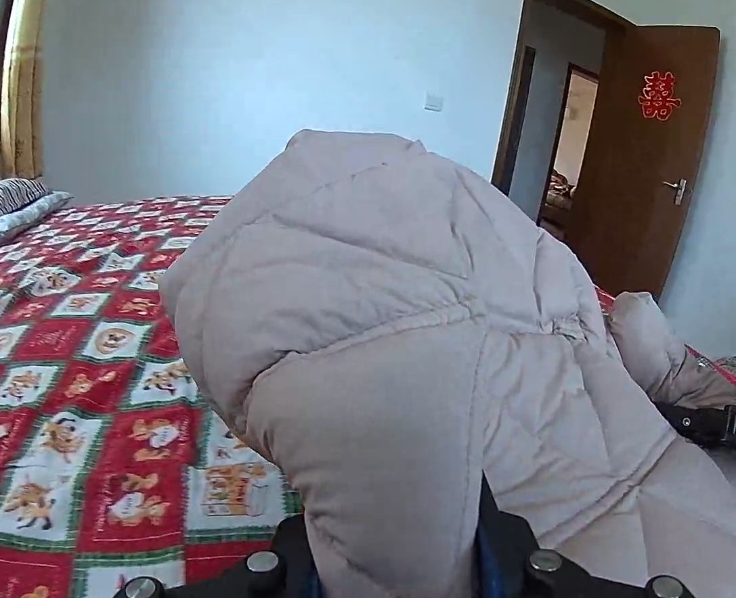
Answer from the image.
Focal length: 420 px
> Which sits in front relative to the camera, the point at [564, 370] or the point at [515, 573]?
Should be the point at [515, 573].
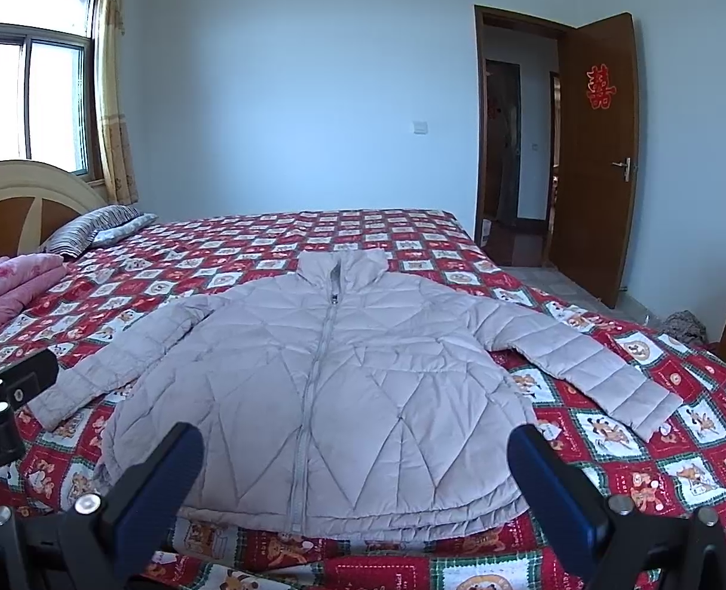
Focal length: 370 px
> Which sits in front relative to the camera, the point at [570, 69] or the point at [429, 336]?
Should be the point at [429, 336].
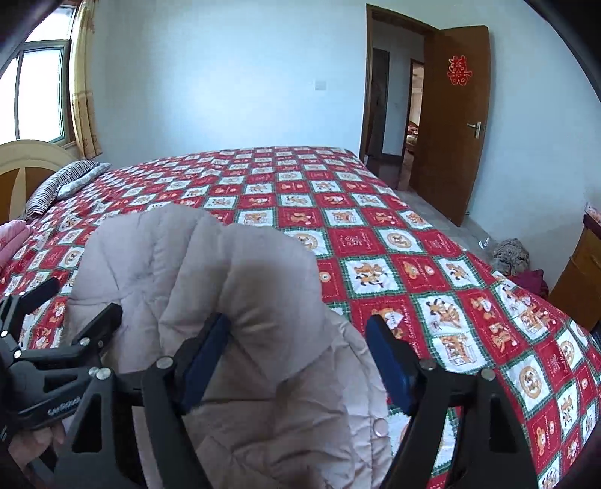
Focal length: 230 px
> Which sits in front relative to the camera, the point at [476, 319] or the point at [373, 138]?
Should be the point at [476, 319].
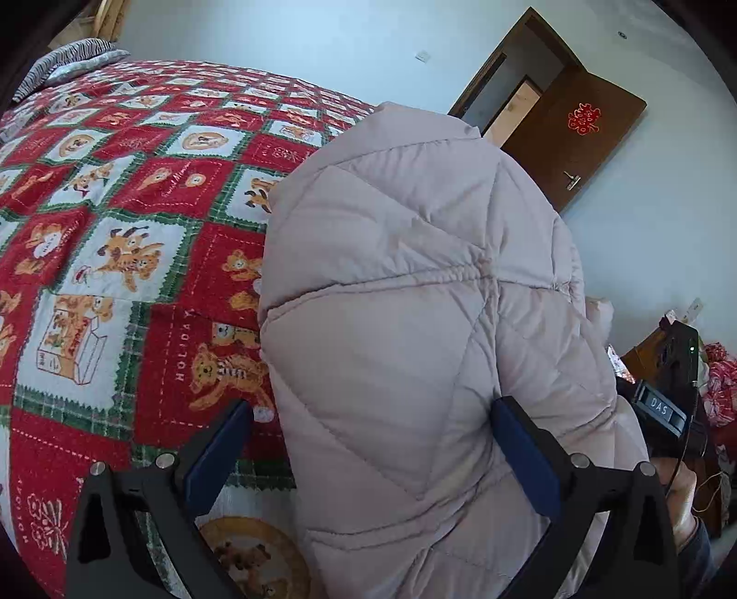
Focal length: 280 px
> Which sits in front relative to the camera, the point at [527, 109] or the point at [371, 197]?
Should be the point at [371, 197].
